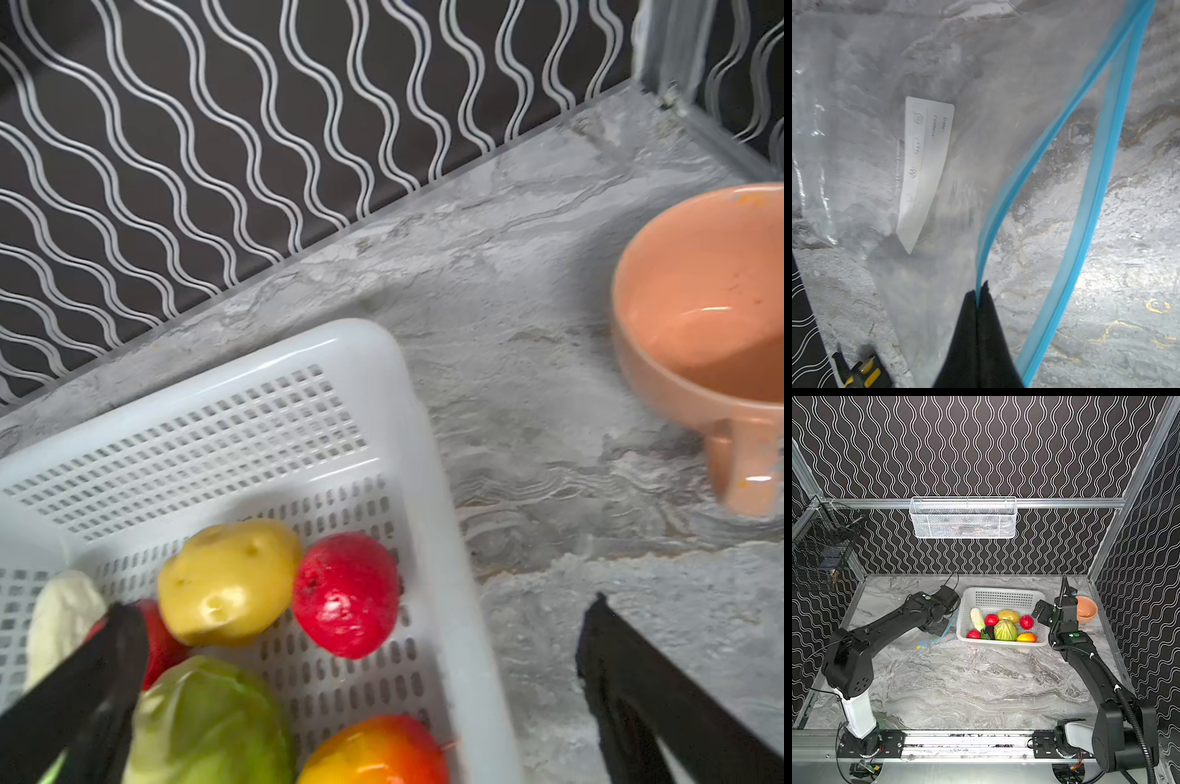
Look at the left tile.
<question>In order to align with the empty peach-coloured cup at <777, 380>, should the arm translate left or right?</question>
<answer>right</answer>
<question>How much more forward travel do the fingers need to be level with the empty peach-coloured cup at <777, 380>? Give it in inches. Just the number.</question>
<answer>5.8</answer>
